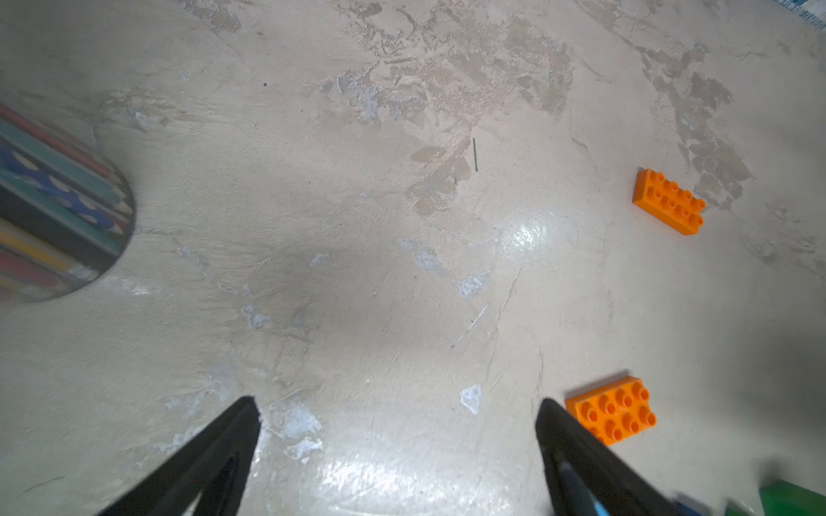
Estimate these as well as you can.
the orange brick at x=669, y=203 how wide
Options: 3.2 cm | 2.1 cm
3.2 cm

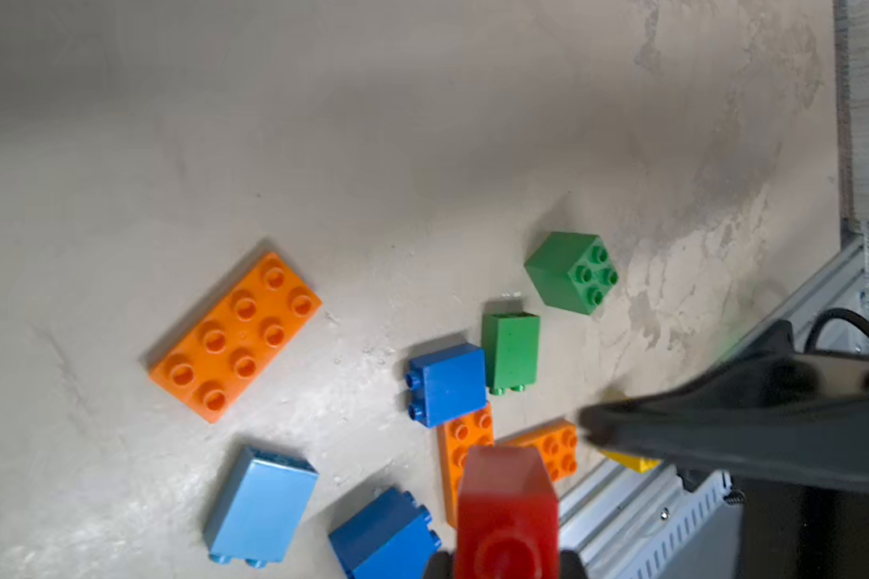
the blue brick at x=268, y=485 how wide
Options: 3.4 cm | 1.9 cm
3.4 cm

